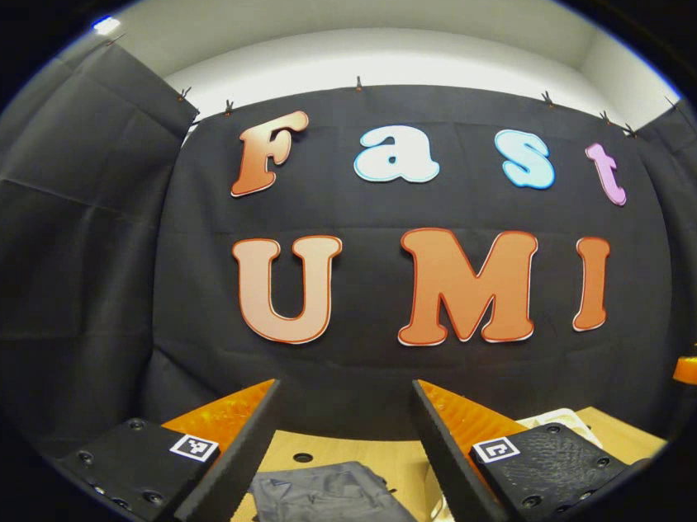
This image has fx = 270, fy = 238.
Question: How far does the camera sit from the point at (x=244, y=206)?
[A] 1113 mm [B] 708 mm
Answer: B

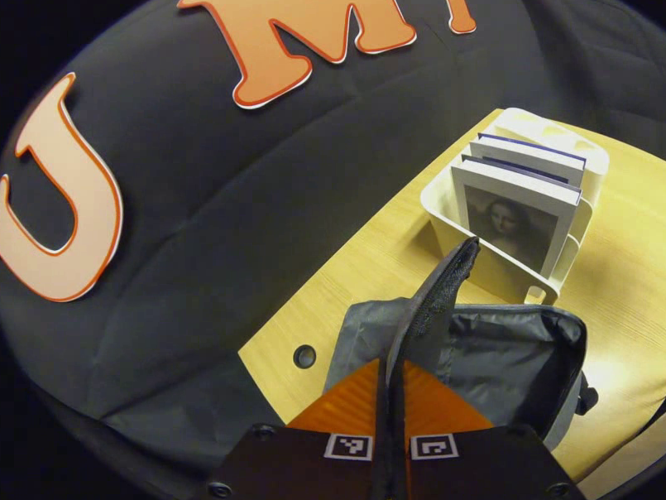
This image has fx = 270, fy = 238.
Question: How far does the camera sit from the schoolbag at (x=509, y=357)?
[A] 144 mm [B] 293 mm
Answer: B

